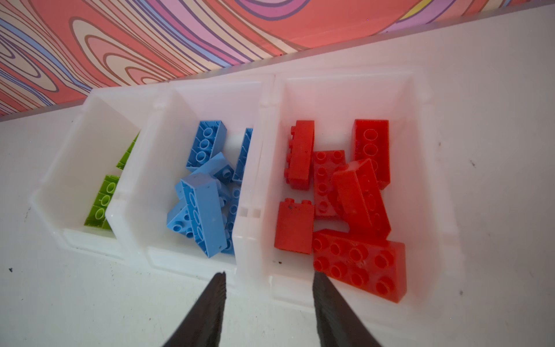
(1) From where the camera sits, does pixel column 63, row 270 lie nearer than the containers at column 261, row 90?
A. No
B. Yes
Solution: A
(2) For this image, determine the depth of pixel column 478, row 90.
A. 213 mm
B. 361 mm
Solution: A
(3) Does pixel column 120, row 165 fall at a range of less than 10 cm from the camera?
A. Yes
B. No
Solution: B
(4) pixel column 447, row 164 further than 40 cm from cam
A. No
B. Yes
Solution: A
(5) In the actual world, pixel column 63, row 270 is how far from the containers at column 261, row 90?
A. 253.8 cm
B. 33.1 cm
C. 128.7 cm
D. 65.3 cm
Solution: B
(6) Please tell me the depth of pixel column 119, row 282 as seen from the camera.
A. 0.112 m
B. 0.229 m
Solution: B
